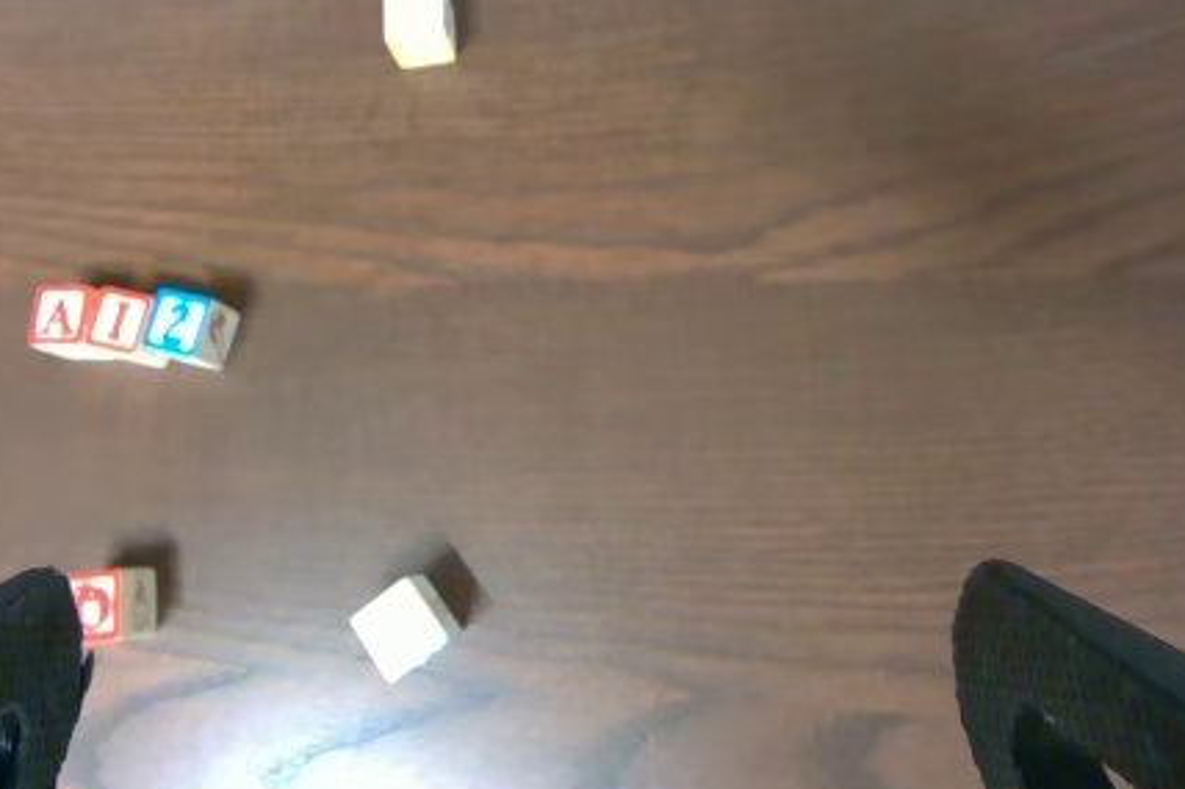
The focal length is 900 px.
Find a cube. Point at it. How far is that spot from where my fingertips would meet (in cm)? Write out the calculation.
Where the fingertips would meet: pixel (501, 635), depth ≈ 9.5 cm
Cube: pixel (405, 627), depth ≈ 36.7 cm
Ahead = object depth − fingertip depth = 36.7 − 9.5 = 27.2 cm
Right of the fingertips ≈ -4.0 cm
Down from the fingertips ≈ 9.7 cm
Distance = √(ahead² + right² + down²) = √(27.2² + (-4.0)² + 9.7²) = 29.2 cm
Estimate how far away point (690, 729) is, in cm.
36.5
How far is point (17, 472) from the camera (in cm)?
45.0
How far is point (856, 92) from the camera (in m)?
0.424
